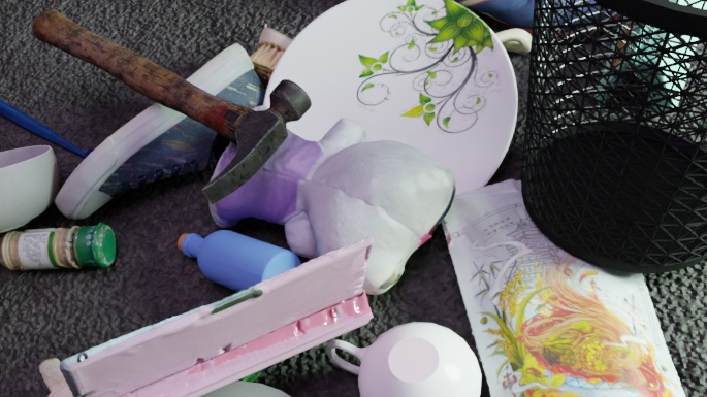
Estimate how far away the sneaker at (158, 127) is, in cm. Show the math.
Opposite edges: (68, 218), (258, 76)
True size across the view: about 22.7 cm
Size in pixels = sqrt((258 - 68)^2 + (218 - 76)^2) = 237 px
Focal length: about 950 px
Depth = focal length * true size / size in pixels = 950 * 22.7 / 237 = 91.0 cm
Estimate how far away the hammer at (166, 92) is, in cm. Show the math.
Opposite edges: (45, 9), (236, 190)
True size across the view: about 24.0 cm
Size in pixels = sqrt((236 - 45)^2 + (190 - 9)^2) = 263 px
Depth = focal length * true size / size in pixels = 950 * 24.0 / 263 = 86.7 cm
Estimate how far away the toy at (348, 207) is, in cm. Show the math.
Opposite edges: (210, 210), (455, 186)
True size across the view: about 21.0 cm
Size in pixels = sqrt((455 - 210)^2 + (210 - 186)^2) = 246 px
Depth = focal length * true size / size in pixels = 950 * 21.0 / 246 = 81.1 cm
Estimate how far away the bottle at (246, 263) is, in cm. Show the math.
Opposite edges: (180, 236), (286, 271)
True size across the view: about 9.7 cm
Size in pixels = sqrt((286 - 180)^2 + (271 - 236)^2) = 112 px
Depth = focal length * true size / size in pixels = 950 * 9.7 / 112 = 82.3 cm
